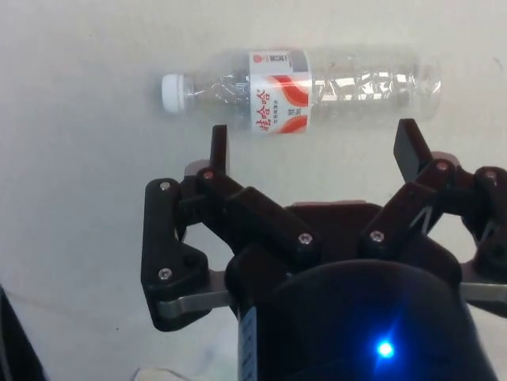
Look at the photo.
If the bottle @ (286,90) and the white cap @ (173,82) were each packed in a box cut exactly to size, which box would the bottle @ (286,90) go into, the smaller box or the bigger box?
Answer:
the bigger box
If some code reports x(the white cap @ (173,82)) < x(the bottle @ (286,90)) for this photo, which way across the image, left or right, does its x-axis run?
Answer:
right
To find the bottle @ (286,90) in the image after spotting the white cap @ (173,82), should I look left or right?
Answer:
right
For a product photo, which of the white cap @ (173,82) or the bottle @ (286,90) would need the bigger light tent?
Answer:
the bottle
